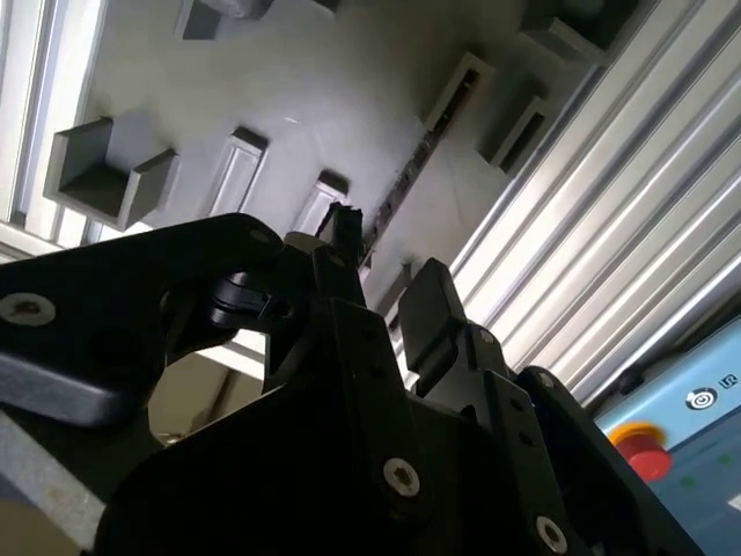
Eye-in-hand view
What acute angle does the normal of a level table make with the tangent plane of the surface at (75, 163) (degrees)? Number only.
4
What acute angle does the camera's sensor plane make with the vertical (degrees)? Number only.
61
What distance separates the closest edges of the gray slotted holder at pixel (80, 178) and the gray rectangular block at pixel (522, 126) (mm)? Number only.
153
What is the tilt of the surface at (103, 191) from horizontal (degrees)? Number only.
85
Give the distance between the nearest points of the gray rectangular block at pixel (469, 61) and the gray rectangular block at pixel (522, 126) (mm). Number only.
20
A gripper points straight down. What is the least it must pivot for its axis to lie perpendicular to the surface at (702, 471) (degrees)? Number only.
1
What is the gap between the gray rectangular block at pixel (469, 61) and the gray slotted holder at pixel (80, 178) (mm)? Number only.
124
